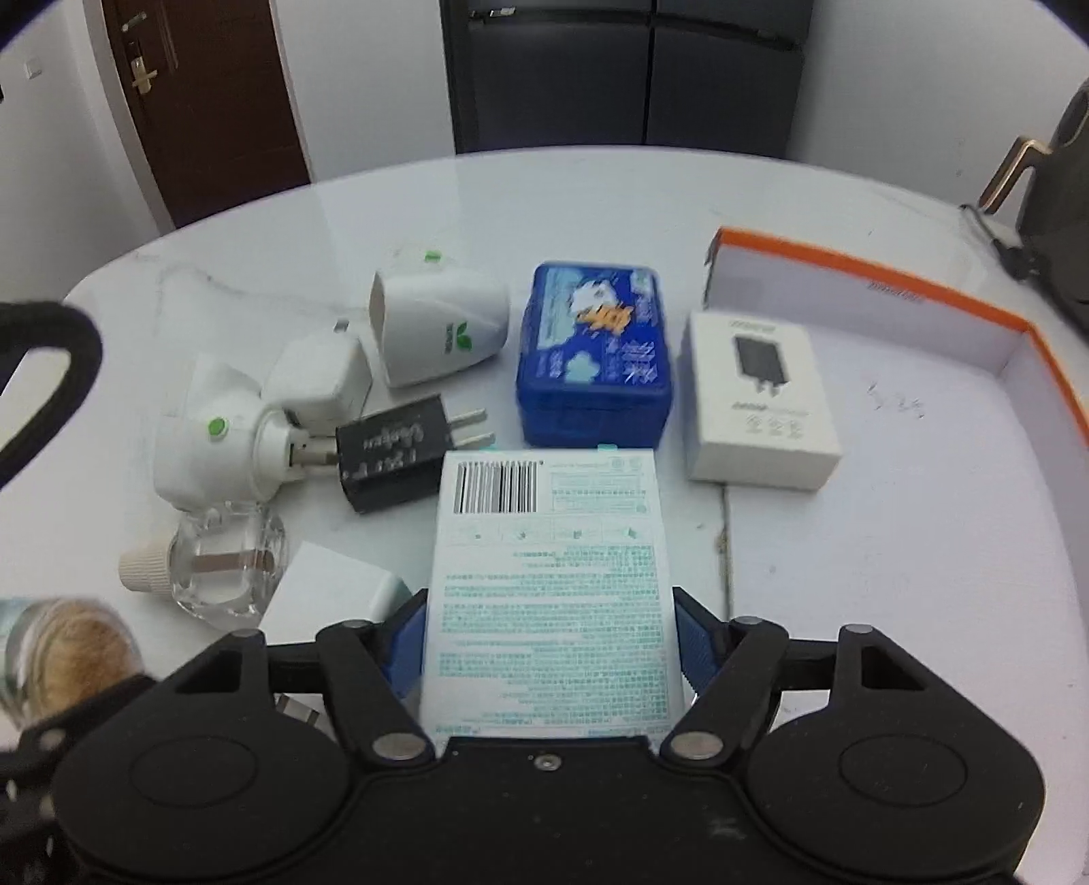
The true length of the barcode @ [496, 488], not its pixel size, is 24 mm.
